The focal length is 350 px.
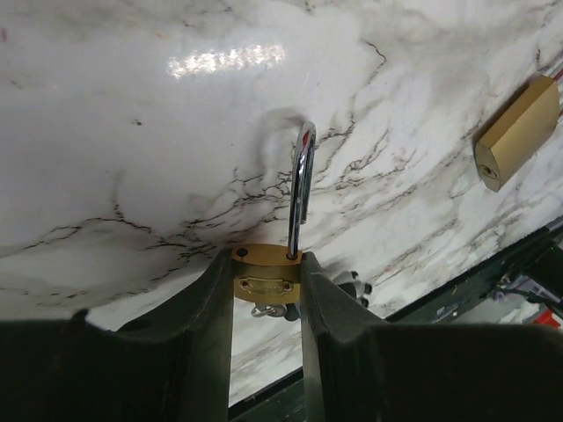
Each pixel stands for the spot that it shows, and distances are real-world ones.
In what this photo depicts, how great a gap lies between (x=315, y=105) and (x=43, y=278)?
10.9 centimetres

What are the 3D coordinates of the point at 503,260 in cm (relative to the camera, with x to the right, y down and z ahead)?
(29.7, 6.2, 46.2)

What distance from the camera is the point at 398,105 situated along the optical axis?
0.493 feet

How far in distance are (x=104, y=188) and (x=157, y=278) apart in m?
0.048

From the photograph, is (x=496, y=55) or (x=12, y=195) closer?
(x=12, y=195)

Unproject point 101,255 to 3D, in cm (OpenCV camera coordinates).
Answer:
(-6.2, 1.4, 11.6)

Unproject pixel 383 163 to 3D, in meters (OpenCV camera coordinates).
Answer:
(0.050, -0.026, 0.172)

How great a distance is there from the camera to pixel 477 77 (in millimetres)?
170

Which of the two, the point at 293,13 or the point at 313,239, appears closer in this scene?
the point at 293,13

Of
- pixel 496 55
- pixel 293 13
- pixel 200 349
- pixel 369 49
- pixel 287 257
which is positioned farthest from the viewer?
pixel 496 55

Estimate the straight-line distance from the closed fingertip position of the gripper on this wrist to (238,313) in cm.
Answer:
5.3

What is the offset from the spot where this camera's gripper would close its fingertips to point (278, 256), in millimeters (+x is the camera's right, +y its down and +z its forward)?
(4, -1, -4)

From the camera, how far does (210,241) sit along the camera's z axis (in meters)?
0.140

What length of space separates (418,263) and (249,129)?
8.86 inches

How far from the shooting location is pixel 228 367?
0.116 m

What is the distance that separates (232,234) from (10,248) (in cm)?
7.4

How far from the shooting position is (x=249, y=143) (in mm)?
121

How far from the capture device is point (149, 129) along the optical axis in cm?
9.9

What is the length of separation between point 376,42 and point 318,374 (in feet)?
0.370

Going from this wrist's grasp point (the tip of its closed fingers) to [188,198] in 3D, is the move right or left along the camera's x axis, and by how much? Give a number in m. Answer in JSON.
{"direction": "left", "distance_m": 0.027}

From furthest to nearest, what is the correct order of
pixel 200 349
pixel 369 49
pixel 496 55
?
1. pixel 496 55
2. pixel 369 49
3. pixel 200 349

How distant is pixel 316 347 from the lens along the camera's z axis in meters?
0.067

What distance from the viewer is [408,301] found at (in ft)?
1.135

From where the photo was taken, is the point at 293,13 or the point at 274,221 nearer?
the point at 293,13

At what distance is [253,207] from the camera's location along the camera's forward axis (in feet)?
0.464

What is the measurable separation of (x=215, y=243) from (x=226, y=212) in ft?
0.051

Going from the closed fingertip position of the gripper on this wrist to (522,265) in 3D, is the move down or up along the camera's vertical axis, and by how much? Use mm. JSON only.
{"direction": "down", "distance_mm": 58}
